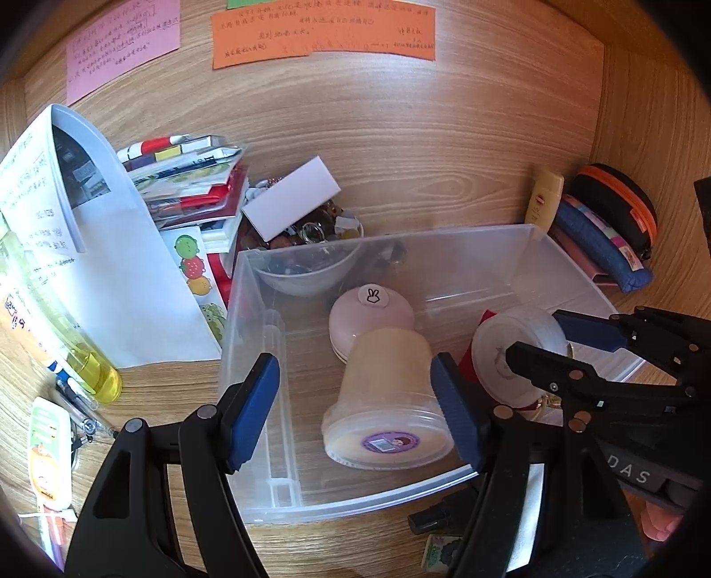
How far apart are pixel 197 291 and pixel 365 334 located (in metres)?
0.125

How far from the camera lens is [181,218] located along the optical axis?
0.143m

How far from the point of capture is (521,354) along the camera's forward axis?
0.121 meters

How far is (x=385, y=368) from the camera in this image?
12.9 cm

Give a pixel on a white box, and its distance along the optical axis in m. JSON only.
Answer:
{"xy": [291, 205], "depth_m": 0.196}

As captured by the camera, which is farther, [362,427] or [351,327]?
[351,327]

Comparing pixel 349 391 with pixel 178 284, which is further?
pixel 178 284

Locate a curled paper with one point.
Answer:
(111, 267)

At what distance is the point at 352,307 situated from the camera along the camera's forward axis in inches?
7.13

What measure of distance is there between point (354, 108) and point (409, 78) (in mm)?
64

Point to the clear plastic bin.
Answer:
(444, 239)

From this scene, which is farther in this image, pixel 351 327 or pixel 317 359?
pixel 317 359

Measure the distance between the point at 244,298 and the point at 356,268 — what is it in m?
0.087

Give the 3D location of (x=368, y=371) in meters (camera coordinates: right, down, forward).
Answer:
(0.006, 0.041, 0.131)

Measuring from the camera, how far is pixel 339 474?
141 mm

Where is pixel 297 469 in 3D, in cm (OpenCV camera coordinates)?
(-3.6, 11.4, 14.2)

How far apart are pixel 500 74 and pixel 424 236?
0.233m

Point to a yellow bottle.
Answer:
(95, 373)

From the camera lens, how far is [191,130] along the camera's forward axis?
189 mm

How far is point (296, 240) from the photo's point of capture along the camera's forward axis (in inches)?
8.33

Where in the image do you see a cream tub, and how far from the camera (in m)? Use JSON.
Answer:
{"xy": [386, 387], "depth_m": 0.118}

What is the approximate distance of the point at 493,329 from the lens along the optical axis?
6.02 inches
